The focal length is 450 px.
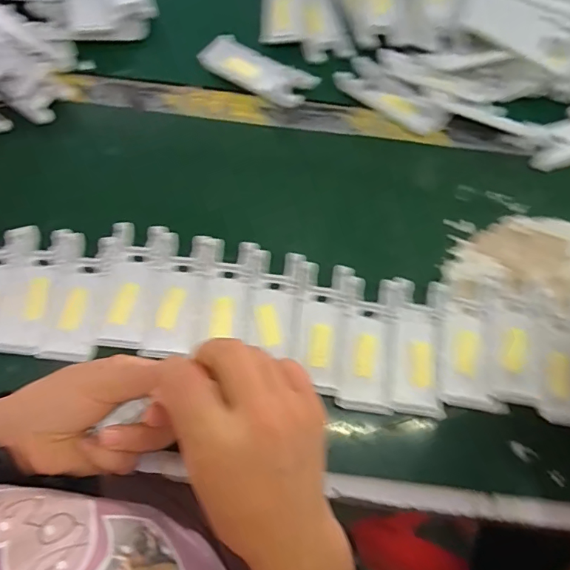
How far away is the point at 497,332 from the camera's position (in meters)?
0.367

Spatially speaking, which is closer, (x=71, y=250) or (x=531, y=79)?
(x=71, y=250)

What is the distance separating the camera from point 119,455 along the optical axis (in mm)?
274

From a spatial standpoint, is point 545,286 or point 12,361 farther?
point 545,286

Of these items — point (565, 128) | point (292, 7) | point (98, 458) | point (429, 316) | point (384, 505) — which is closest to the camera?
point (98, 458)

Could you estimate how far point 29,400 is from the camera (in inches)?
10.61

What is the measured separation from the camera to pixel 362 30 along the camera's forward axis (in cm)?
47.0

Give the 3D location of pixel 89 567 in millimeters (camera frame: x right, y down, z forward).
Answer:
(-99, 143, 210)

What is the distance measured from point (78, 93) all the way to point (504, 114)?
1.319 ft

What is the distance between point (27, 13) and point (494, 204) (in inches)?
19.19

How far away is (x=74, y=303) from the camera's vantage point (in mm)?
363

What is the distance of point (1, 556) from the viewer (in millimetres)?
201

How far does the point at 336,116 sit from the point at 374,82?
0.059 meters

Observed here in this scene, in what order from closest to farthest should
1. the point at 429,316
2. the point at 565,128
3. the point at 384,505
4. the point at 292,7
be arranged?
the point at 384,505
the point at 429,316
the point at 565,128
the point at 292,7

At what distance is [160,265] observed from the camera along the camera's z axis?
0.378 meters

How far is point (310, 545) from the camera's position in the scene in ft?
0.714

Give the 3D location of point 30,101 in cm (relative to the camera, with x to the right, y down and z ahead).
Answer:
(-23.0, -16.2, 41.1)

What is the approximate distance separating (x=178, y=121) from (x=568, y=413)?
1.372 ft

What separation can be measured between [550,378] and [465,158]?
209 mm

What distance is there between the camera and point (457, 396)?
0.341m

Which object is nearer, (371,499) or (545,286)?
(371,499)

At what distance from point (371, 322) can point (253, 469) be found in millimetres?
183

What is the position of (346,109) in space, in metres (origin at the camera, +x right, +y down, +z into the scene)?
(0.058, -0.165, 0.451)
